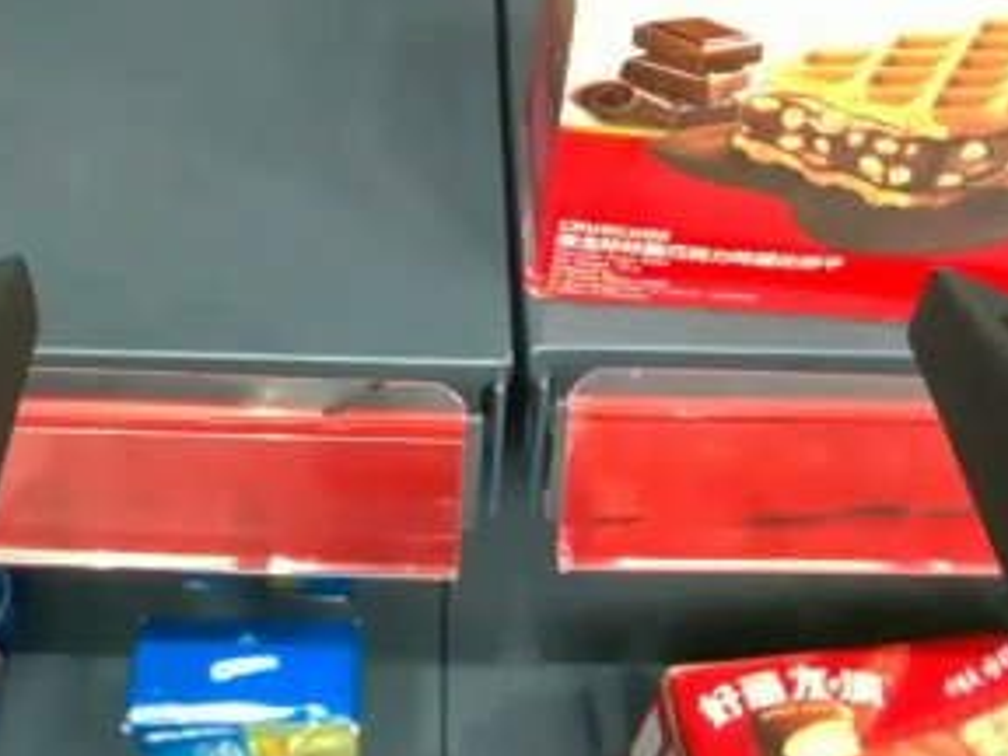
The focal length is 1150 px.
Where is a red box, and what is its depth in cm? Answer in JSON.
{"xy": [820, 750], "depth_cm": 47.4}
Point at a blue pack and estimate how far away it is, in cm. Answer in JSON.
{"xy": [246, 684], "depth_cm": 47.5}
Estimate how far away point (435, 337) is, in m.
0.234
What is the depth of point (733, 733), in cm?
47.8
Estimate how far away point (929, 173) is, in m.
0.197
